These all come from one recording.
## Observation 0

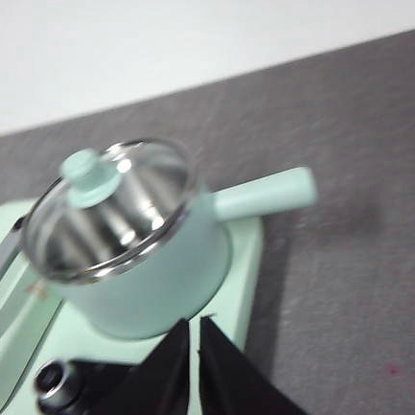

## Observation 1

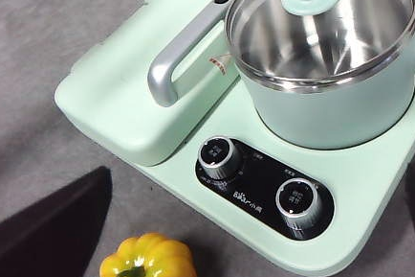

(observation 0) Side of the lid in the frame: left.
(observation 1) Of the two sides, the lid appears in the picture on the right.
